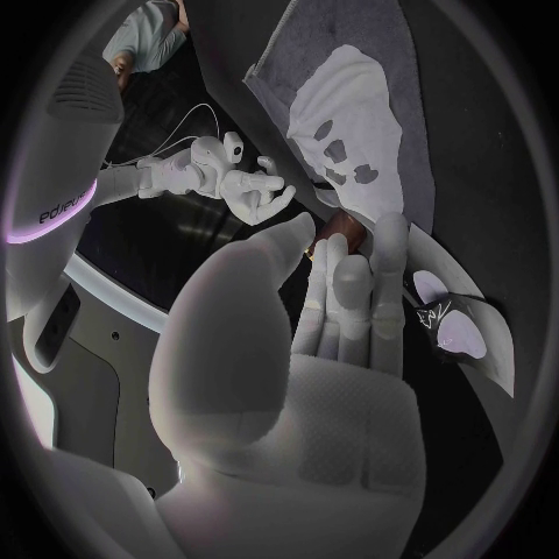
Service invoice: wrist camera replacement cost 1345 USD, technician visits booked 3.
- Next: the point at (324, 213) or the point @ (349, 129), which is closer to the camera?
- The point @ (349, 129).
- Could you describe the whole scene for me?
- A large pale robot hand fills the foreground, with a second robot hand and part of the robot's body beyond it. Near the fingers are a grey cloth, a white cloth with dark patches and a small brown object on a dark surface. Part of a person in a light top shows in the upper corner.
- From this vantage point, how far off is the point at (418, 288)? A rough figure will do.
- 223 mm.
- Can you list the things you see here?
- I can see pale robot hands, a robot body with a glowing purple strip, a grey cloth, a white cloth with dark patches, a brown object, a black and lilac item, and part of a person.
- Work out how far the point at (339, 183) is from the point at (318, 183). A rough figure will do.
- 88 mm.
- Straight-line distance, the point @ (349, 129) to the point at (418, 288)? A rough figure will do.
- 244 mm.
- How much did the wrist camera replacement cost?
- 1345 USD
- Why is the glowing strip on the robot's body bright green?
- It isn't green; the glowing strip is a pinkish purple.
